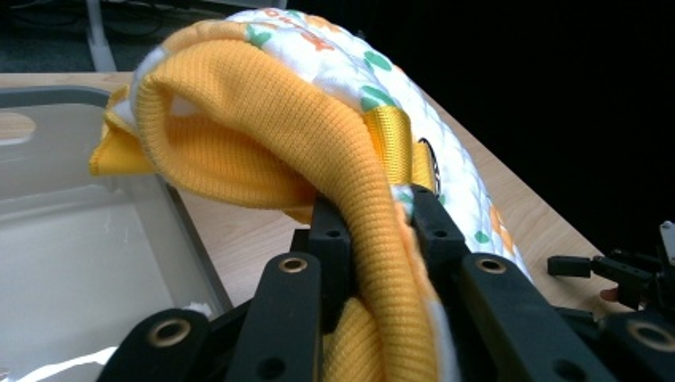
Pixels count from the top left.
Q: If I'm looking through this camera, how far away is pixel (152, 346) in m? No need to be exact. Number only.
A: 0.05
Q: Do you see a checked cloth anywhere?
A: No.
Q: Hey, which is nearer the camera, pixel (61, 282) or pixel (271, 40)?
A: pixel (271, 40)
